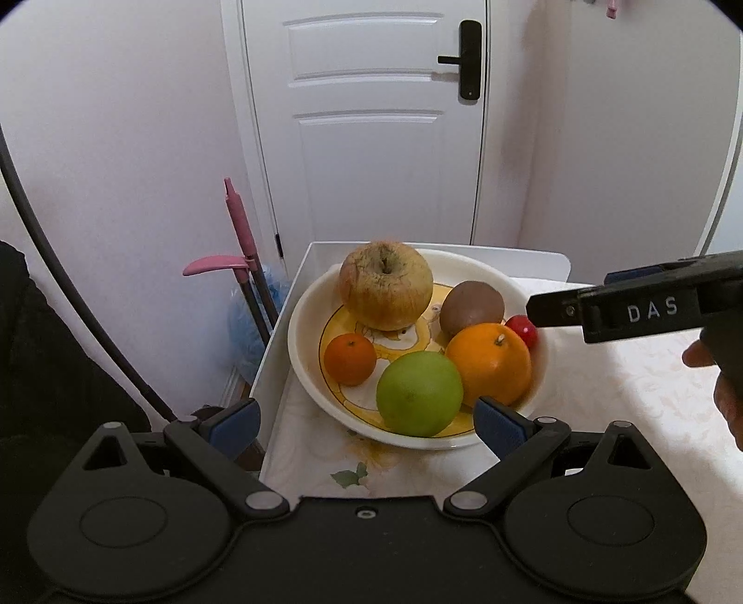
[request] Is the wrinkled yellow apple at (386,284)'s width under 10 centimetres? True or false?
[reply] True.
[request] How broad is the green apple at (418,393)?
[reply] Roughly 5.2 centimetres.
[request] Of the two, the green apple at (418,393) and the cream bowl, which is closest to the camera?
[reply] The green apple.
[request] How much is the width of the small mandarin?
[reply] Roughly 3.6 centimetres.
[request] So which is further, the kiwi or the pink mop handle?
[reply] The pink mop handle.
[request] what is distance of the small mandarin to the camera
[reply] Roughly 23.1 centimetres.
